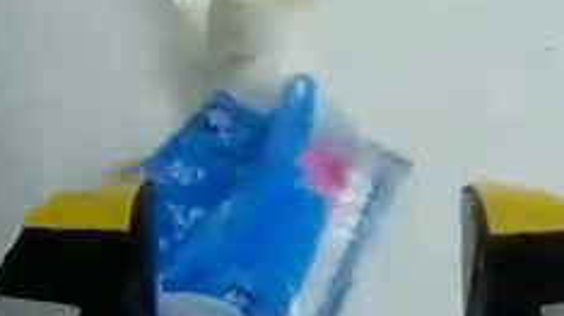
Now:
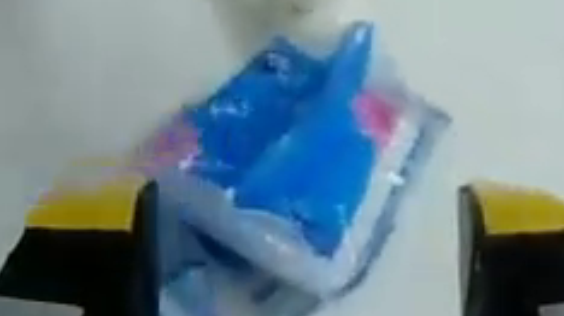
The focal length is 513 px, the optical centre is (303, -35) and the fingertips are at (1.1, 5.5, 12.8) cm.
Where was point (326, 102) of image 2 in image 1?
[269, 161]
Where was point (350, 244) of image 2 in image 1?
[299, 315]
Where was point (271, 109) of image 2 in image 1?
[211, 173]
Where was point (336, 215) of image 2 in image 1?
[283, 285]
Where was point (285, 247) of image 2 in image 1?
out of view
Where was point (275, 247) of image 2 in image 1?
out of view
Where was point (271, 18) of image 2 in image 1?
[212, 67]
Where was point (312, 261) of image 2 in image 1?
out of view
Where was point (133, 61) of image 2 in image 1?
[72, 121]
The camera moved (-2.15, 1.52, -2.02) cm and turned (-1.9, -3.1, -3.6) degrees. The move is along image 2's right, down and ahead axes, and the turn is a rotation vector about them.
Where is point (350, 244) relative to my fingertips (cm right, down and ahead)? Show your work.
Match in image 1: (299, 315)
Lens distortion: too large to triangulate
Depth by eye: about 19.1 cm
Right of the camera: about 2.0 cm
Down from the camera: about 11.7 cm
From the fingertips = (right, down, depth) - fingertips = (2.0, 11.7, 19.1) - (1.1, 5.5, 12.8) = (0.9, 6.2, 6.3) cm
Between the fingers? no
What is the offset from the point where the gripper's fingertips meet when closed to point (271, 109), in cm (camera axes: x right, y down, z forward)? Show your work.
Match in image 1: (211, 173)
Lens distortion: too large to triangulate
Depth by eye: about 25.0 cm
Right of the camera: about -1.6 cm
Down from the camera: about 7.3 cm
From the fingertips = (right, down, depth) - fingertips = (-1.6, 7.3, 25.0) - (1.1, 5.5, 12.8) = (-2.7, 1.8, 12.2) cm
Between the fingers? no
